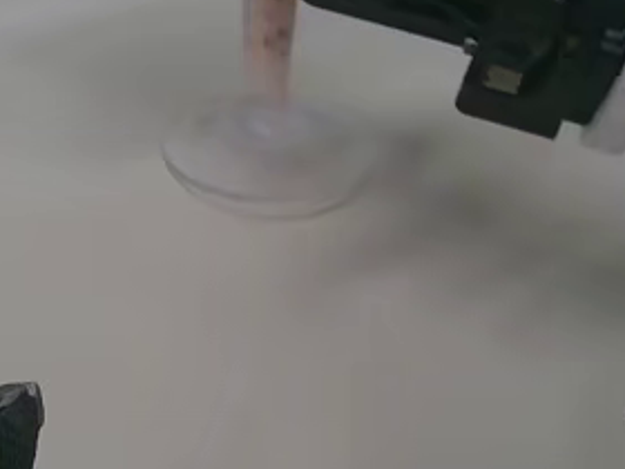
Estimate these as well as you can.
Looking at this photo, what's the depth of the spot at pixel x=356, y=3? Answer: 23.2 cm
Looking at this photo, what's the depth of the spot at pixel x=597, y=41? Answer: 21.0 cm
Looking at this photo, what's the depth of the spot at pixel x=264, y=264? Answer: 25.1 cm
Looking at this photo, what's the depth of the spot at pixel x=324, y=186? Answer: 28.9 cm
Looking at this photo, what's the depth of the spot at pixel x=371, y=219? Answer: 28.2 cm
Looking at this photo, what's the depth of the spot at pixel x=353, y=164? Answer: 30.4 cm
